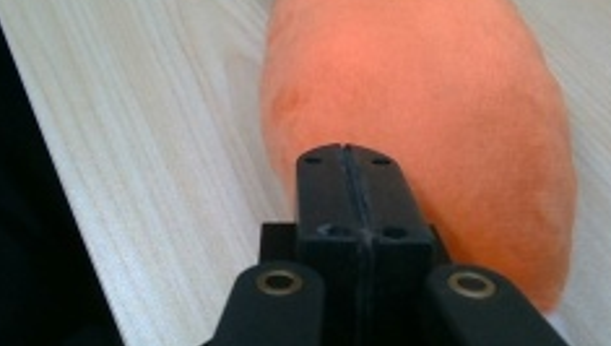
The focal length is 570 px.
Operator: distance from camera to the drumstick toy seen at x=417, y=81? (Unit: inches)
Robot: I'd estimate 4 inches.
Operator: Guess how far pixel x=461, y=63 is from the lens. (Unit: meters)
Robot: That's 0.13 meters.
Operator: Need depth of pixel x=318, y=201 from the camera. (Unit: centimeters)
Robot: The depth is 8 centimeters.
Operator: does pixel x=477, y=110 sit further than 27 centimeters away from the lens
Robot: No.
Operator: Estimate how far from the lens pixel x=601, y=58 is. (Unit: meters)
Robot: The camera is 0.18 meters from pixel x=601, y=58.
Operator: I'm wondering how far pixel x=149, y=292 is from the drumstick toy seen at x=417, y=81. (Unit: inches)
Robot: ~4 inches
